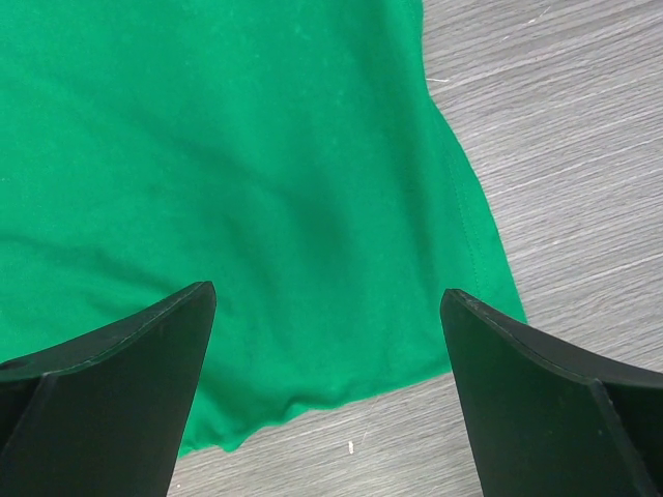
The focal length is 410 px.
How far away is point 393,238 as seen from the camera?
232 millimetres

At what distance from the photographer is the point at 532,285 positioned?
24.3cm

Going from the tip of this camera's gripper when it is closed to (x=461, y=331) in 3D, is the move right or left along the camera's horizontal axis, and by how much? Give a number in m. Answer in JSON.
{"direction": "right", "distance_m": 0.043}

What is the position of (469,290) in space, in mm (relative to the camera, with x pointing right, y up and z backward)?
(81, -25, -240)

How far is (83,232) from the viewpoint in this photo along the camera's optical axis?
224 mm

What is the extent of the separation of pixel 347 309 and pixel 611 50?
0.678 ft

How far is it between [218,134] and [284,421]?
0.565ft

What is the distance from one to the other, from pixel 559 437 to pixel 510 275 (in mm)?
181

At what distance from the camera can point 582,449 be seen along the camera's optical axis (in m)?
0.07

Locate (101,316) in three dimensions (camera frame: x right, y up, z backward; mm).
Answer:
(-134, -39, -232)

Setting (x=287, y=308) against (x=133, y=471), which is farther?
(x=287, y=308)

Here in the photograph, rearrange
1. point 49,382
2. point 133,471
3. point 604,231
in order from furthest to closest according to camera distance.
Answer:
point 604,231 > point 133,471 > point 49,382

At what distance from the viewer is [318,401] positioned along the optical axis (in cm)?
24.5

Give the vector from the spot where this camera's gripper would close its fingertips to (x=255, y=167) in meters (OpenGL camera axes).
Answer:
(-0.040, 0.062, -0.073)

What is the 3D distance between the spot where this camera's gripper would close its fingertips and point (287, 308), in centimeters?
9.2

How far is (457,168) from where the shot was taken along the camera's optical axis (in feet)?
0.75

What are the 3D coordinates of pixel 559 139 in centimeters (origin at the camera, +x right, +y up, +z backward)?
(12.9, 6.2, -22.9)

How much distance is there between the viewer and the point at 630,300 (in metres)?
0.25

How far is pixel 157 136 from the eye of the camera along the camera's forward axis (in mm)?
218

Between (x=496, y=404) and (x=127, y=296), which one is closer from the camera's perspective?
(x=496, y=404)

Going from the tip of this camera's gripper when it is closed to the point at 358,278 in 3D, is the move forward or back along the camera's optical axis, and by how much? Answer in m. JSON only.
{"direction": "forward", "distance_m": 0.086}

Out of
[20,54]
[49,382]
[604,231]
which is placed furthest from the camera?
[604,231]

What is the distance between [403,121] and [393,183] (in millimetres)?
34

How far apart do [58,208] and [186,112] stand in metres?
0.09

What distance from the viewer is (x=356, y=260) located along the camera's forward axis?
0.768ft

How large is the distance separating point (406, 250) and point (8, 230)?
0.727 ft

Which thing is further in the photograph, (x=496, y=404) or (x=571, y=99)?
(x=571, y=99)
